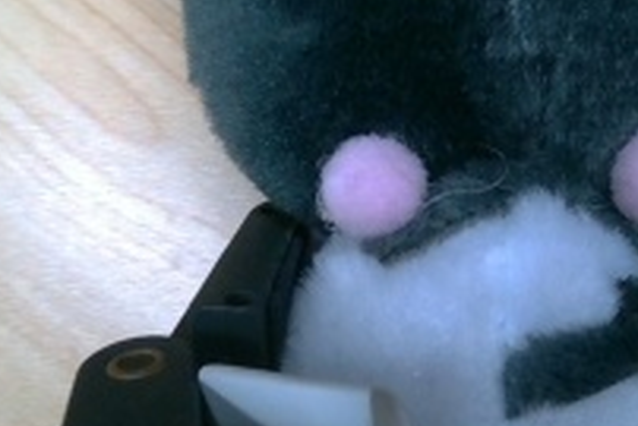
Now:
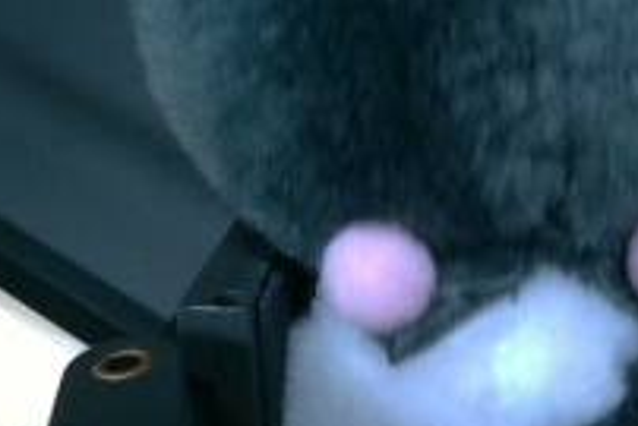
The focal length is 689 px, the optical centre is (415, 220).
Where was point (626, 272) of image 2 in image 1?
moved
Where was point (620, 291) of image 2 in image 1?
moved
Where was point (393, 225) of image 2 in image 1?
moved
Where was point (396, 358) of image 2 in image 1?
moved
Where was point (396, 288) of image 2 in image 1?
moved
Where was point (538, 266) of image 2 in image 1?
moved
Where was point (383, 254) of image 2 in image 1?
moved
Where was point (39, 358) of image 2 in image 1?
out of view
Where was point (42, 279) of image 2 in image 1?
out of view
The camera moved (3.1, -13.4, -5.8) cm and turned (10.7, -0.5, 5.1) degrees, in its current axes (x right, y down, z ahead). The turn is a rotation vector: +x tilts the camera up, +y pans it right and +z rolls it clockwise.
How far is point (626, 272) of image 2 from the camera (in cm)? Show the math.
Match in image 1: it moved, so can't triangulate
Depth by eye ≈ 7.8 cm
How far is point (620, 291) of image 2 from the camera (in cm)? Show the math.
Match in image 1: it moved, so can't triangulate
Depth by eye ≈ 7.7 cm
